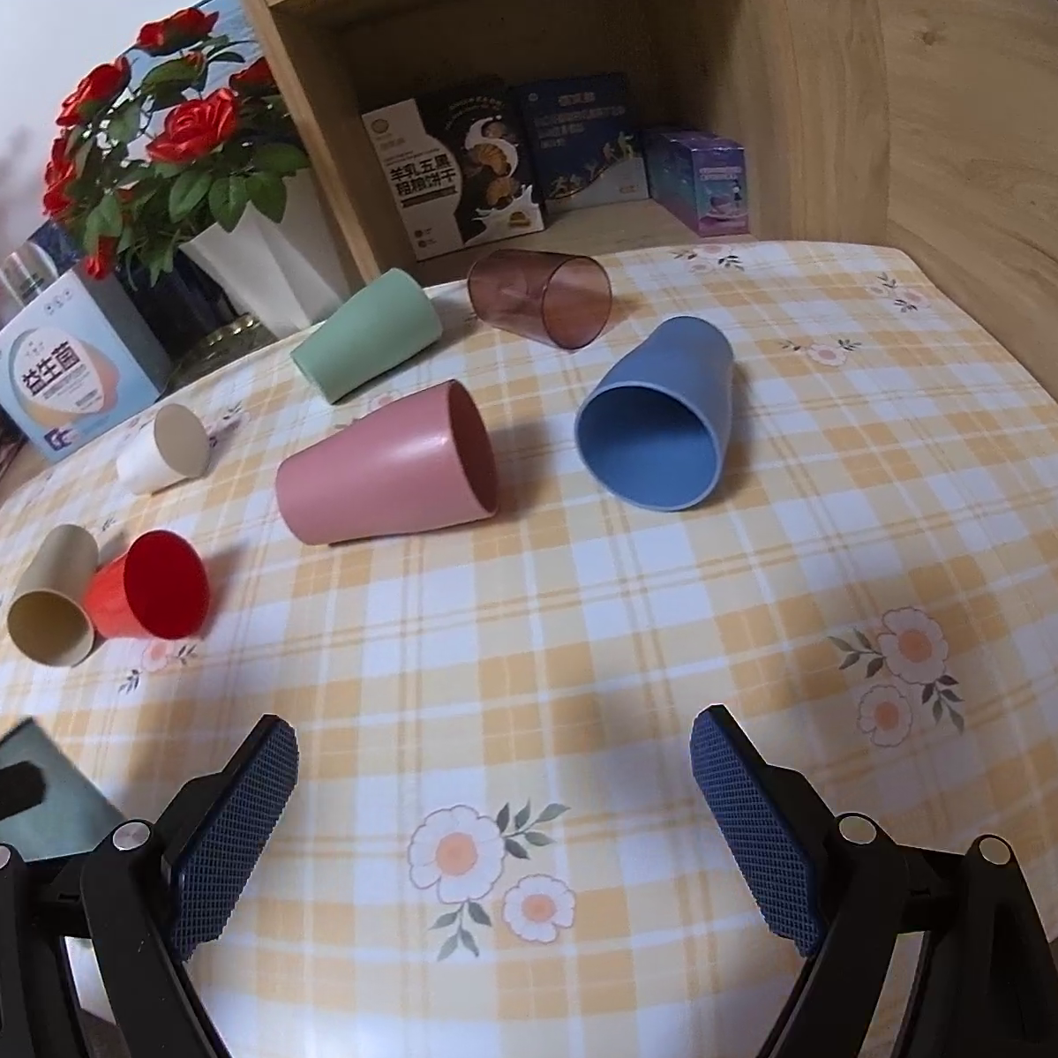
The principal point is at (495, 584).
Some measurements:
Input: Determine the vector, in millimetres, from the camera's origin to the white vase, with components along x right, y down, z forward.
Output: (-193, -289, 434)
